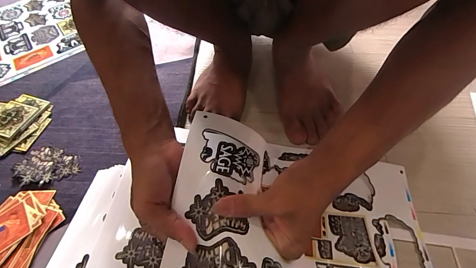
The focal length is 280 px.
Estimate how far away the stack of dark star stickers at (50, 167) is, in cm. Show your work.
Opposite edges: (13, 179), (78, 156)
True size ≈ 10.6 cm
Size in pixels = sqrt((78 - 13)^2 + (179 - 156)^2) = 69 px
Depth = focal length * true size / size in pixels = 280 * 10.6 / 69 = 43.0 cm
